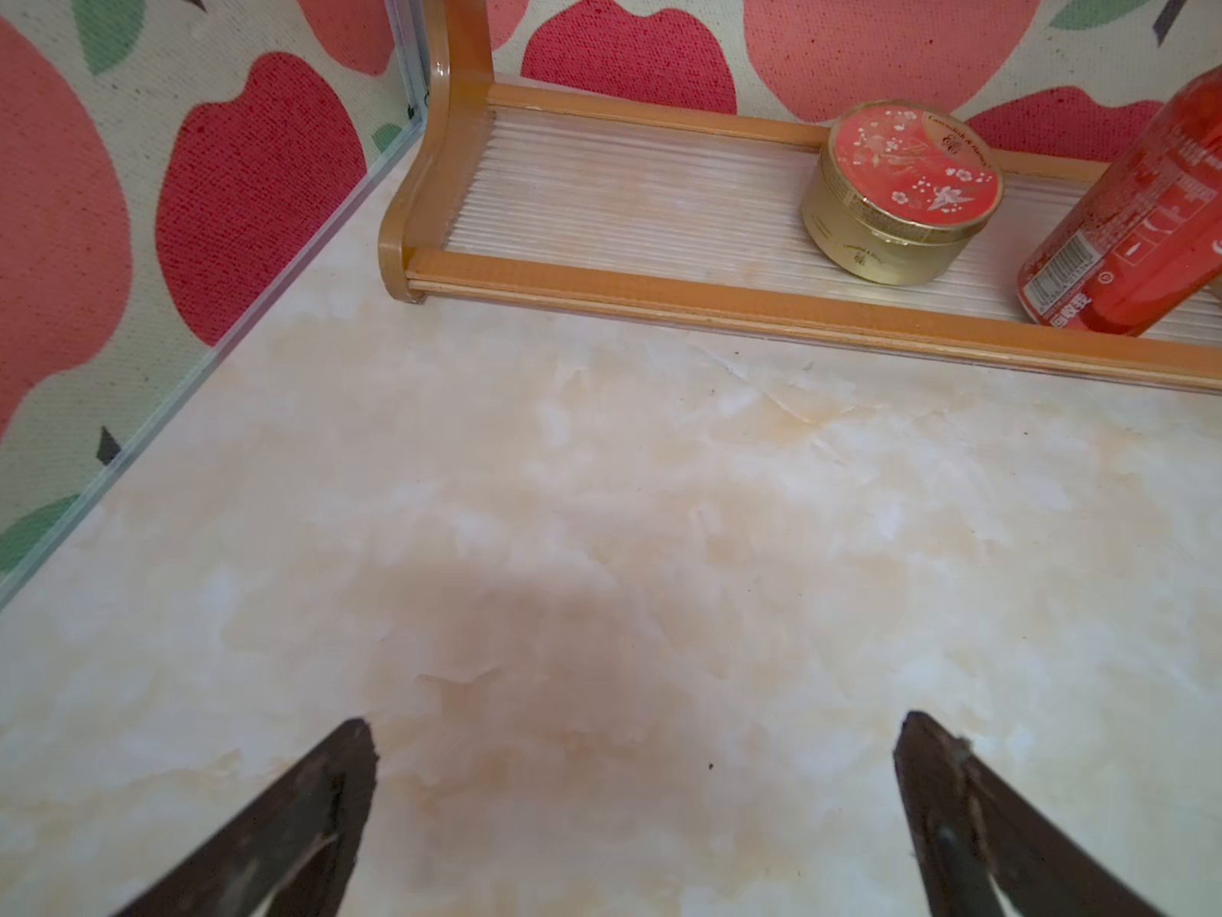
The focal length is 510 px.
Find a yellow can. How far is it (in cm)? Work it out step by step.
Position in the image: (903, 196)
Opposite edges: (869, 279), (936, 113)
Span in pixels = sqrt((936 - 869)**2 + (279 - 113)**2) = 179 px
True span ~ 10.3 cm
Depth = focal length * true span / span in pixels = 510 * 10.3 / 179 = 29.3 cm
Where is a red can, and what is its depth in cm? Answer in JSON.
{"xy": [1173, 237], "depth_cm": 21.8}
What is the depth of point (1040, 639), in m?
0.192
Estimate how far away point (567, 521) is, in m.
0.202
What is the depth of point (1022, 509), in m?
0.223
